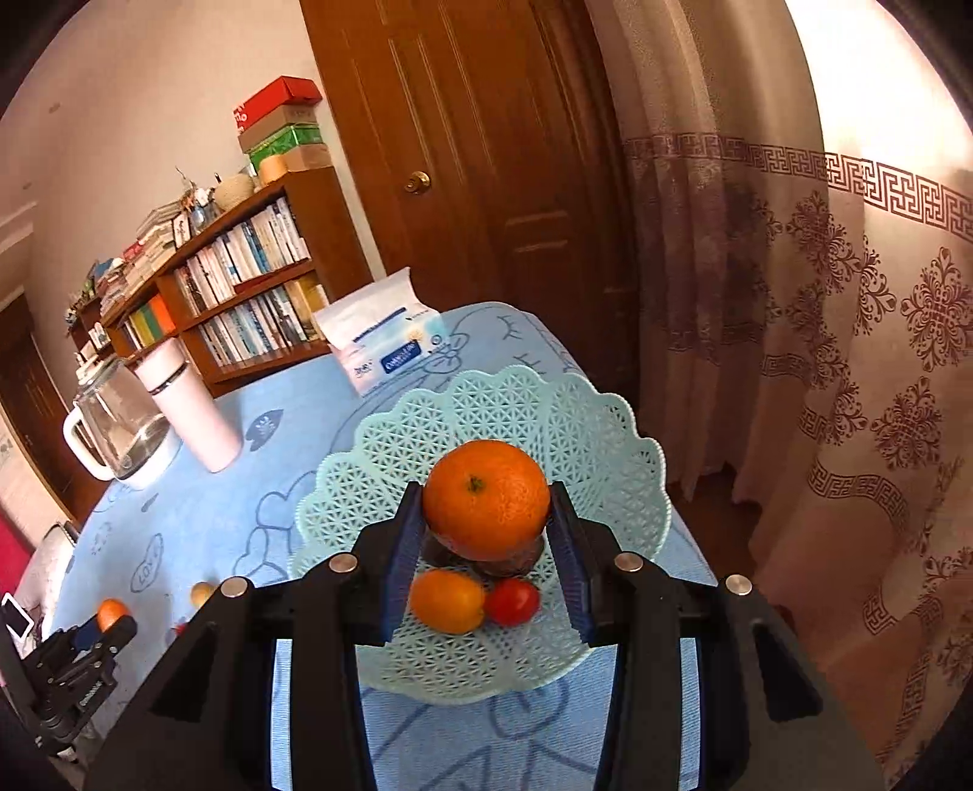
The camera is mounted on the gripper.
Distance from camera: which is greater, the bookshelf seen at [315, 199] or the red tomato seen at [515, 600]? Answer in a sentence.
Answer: In terms of distance to the camera, between the bookshelf seen at [315, 199] and the red tomato seen at [515, 600] the larger belongs to the bookshelf.
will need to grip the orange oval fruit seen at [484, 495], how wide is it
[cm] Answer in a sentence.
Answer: For the orange oval fruit seen at [484, 495], the width is 3.7 centimetres.
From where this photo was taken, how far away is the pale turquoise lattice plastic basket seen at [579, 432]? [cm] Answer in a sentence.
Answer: Along the camera's viewing axis, the pale turquoise lattice plastic basket seen at [579, 432] is 23.6 centimetres out.
